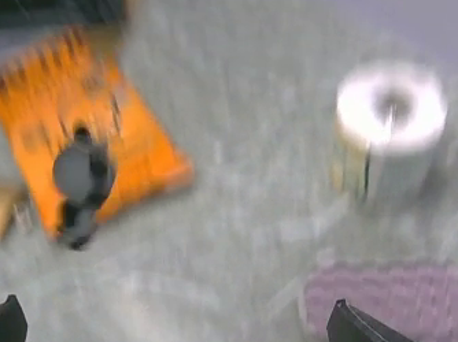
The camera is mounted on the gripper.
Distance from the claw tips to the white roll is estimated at 42 centimeters.
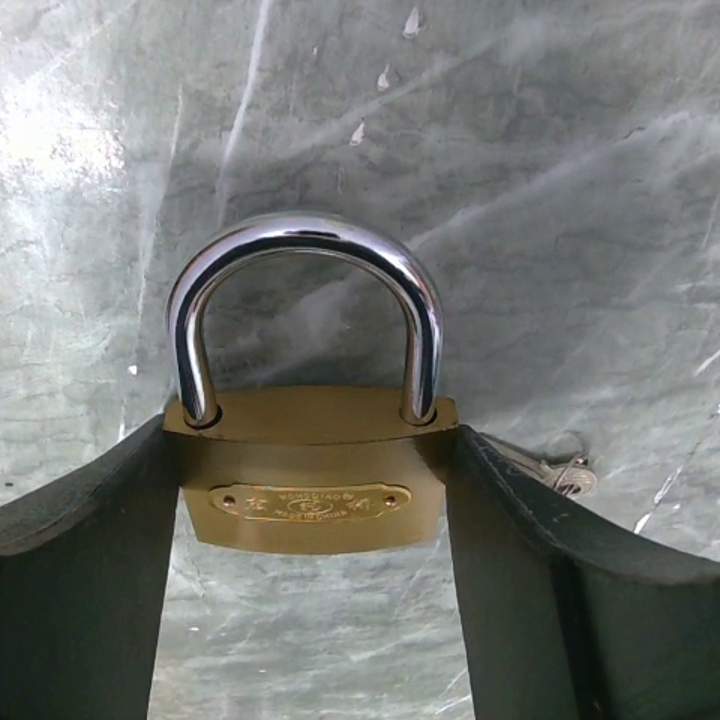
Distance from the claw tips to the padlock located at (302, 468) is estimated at 2 centimeters.
